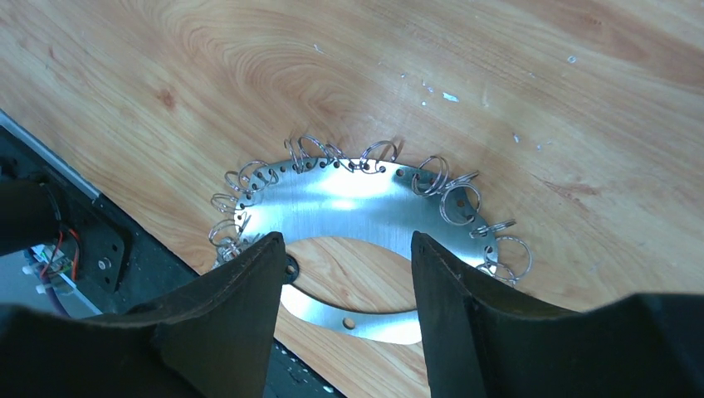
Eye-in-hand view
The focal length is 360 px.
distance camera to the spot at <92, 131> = 0.297 m
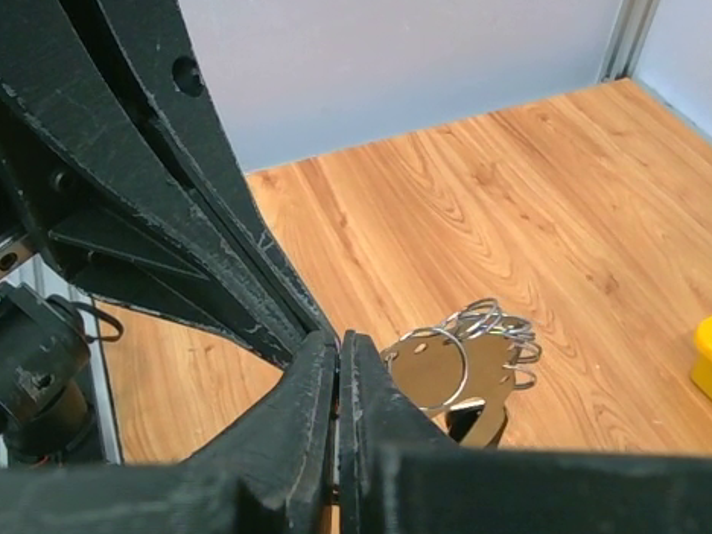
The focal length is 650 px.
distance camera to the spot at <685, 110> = 0.828 m
